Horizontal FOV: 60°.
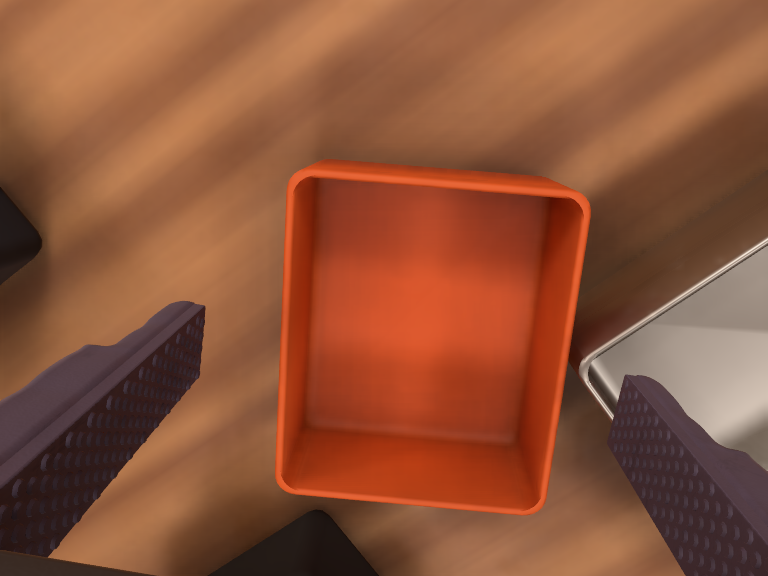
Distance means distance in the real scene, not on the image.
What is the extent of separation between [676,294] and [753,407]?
10.0cm

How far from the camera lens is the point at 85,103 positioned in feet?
0.880

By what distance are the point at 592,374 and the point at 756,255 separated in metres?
0.081

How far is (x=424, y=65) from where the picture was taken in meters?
0.259

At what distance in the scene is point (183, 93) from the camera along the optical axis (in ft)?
0.872

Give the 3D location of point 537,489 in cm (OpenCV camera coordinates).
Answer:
(5.7, 7.4, 24.6)

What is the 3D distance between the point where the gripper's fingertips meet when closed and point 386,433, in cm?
9.4

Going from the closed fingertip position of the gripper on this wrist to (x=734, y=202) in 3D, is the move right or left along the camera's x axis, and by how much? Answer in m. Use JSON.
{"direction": "right", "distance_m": 0.126}

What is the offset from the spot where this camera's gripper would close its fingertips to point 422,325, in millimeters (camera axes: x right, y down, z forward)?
(9, -11, 76)

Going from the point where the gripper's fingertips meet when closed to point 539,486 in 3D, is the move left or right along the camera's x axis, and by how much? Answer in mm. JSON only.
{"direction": "right", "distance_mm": 49}

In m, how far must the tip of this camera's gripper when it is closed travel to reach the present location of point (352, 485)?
0.068

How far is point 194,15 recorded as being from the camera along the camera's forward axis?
0.258m

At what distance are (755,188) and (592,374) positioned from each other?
96 millimetres

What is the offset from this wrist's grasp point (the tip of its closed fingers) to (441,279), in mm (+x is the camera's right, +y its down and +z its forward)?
(16, -30, 71)

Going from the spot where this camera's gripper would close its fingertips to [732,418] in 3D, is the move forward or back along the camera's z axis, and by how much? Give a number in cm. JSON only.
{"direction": "forward", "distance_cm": 8.1}

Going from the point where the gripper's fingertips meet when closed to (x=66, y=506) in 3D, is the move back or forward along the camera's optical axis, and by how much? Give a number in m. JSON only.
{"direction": "back", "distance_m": 0.080}

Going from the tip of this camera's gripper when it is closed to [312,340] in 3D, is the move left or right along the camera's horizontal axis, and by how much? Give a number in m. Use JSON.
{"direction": "left", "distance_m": 0.038}

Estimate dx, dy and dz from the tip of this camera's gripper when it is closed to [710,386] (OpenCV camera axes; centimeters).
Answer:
(13.1, 1.5, 7.7)

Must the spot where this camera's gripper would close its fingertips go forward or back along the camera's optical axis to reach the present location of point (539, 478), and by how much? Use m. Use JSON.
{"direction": "forward", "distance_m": 0.038}

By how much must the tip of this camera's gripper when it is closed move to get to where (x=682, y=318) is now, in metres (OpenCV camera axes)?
(0.116, -0.014, 0.071)
